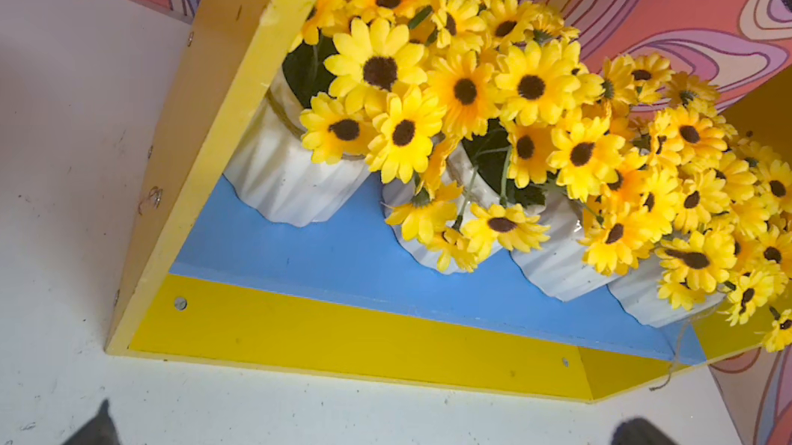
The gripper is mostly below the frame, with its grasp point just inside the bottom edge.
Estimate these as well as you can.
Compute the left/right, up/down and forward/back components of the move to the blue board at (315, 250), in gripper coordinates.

2.9 cm to the left, 9.9 cm down and 19.3 cm forward.

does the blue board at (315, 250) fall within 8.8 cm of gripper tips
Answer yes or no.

No.

